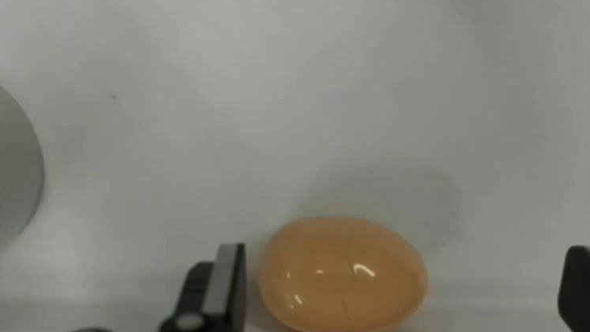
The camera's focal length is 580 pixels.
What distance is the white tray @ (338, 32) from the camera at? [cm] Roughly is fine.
~22 centimetres
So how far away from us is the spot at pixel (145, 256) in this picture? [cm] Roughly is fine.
~24 centimetres
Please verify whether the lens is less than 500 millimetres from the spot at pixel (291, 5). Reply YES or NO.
YES
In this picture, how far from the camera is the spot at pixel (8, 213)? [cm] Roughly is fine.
~20 centimetres
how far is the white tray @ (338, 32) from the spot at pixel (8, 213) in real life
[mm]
~135 millimetres
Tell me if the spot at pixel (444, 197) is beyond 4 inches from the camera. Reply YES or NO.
YES
